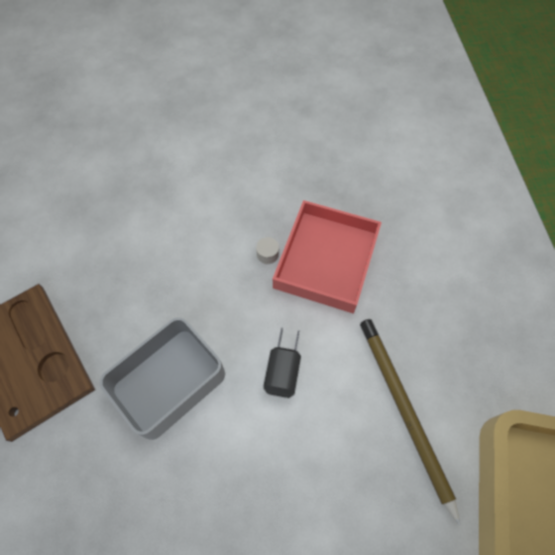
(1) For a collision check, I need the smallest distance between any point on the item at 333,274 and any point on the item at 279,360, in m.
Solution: 0.032 m.
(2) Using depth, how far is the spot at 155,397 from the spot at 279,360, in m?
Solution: 0.096 m.
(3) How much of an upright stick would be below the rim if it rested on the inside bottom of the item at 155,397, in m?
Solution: 0.025 m.
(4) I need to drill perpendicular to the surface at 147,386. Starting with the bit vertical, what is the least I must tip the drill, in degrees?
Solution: 0°.
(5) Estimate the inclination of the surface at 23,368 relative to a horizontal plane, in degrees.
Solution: 0°.
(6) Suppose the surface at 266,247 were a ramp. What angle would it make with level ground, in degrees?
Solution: 0°.
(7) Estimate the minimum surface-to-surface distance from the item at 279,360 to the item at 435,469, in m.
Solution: 0.047 m.
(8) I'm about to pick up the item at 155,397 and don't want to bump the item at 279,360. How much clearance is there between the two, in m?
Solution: 0.030 m.
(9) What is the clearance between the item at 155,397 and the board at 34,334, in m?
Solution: 0.012 m.
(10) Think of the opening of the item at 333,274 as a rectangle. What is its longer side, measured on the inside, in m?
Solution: 0.074 m.
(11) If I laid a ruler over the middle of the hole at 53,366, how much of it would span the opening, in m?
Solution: 0.023 m.
